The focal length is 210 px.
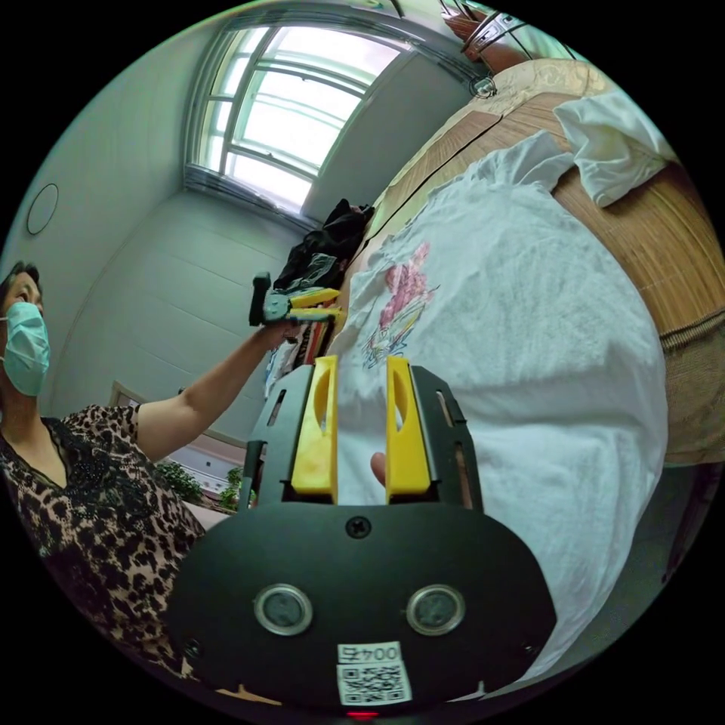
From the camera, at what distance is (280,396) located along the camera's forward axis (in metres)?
0.09

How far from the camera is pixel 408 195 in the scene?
2.059 feet

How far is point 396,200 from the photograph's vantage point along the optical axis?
2.480 ft

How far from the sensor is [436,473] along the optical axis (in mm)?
63

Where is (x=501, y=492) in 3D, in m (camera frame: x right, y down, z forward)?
(0.092, 0.080, 0.108)

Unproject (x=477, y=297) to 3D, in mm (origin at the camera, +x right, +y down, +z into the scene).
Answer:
(118, -76, 191)

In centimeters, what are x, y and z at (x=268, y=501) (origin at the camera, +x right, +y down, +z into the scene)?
(-3.0, 4.0, 5.5)

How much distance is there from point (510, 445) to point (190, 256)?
10.674 feet

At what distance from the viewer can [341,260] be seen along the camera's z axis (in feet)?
3.55

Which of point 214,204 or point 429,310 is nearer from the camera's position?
point 429,310

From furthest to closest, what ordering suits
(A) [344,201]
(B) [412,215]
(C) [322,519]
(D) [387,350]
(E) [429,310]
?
(A) [344,201], (B) [412,215], (D) [387,350], (E) [429,310], (C) [322,519]

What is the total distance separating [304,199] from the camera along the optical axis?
2206mm

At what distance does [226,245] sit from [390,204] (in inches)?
98.69

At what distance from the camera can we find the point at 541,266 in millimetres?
129

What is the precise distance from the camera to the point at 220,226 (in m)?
2.12

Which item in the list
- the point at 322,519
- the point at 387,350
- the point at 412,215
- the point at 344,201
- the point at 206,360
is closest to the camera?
the point at 322,519

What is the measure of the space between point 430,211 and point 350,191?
92.78 inches

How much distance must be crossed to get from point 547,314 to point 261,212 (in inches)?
141.16

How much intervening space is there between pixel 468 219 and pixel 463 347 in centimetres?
23.9

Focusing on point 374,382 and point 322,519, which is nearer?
point 322,519

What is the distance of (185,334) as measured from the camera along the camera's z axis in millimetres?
1851

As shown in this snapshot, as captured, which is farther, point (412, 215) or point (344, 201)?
point (344, 201)

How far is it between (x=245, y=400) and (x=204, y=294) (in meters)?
1.36
